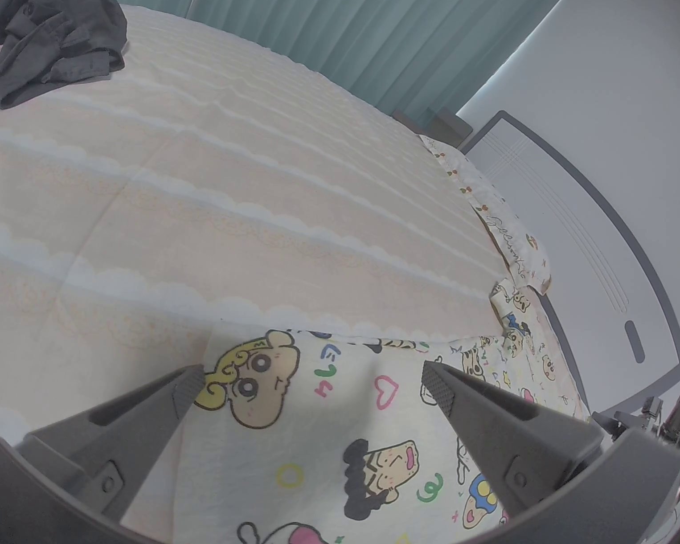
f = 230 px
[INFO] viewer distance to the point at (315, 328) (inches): 5.1
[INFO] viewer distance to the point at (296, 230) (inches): 6.6
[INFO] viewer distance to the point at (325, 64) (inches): 36.7
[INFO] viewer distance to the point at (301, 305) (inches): 5.3
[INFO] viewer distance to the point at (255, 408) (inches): 3.4
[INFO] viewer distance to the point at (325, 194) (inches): 8.6
